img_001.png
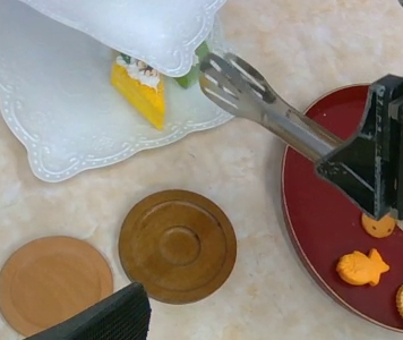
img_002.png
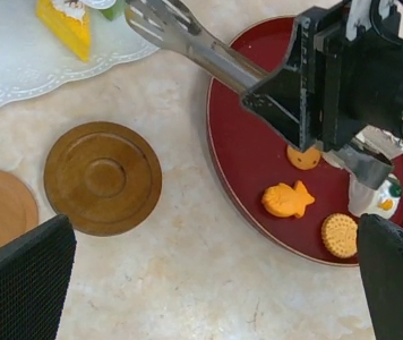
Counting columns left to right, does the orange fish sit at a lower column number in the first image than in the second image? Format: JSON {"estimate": "no"}
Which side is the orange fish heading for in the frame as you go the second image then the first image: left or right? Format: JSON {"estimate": "right"}
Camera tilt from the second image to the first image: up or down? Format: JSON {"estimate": "up"}
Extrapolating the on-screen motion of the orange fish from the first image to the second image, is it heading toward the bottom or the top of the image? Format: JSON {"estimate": "the top"}
